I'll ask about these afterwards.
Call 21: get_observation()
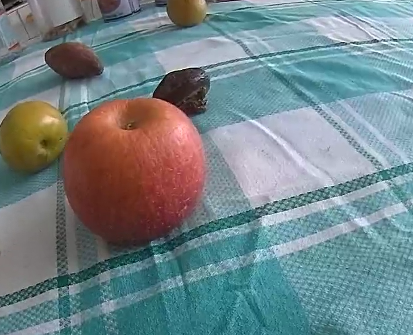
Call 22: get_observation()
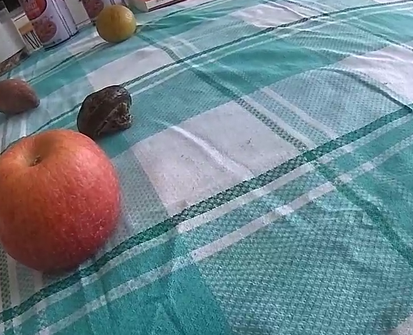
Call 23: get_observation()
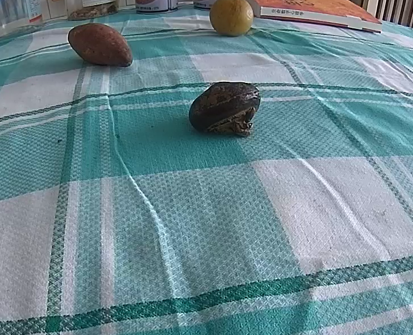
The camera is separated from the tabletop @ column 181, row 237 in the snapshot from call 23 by 143 millimetres.
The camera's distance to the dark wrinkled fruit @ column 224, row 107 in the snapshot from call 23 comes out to 194 millimetres.
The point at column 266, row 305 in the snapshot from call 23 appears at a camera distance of 118 millimetres.
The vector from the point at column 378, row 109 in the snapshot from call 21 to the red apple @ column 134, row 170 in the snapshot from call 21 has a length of 181 millimetres.
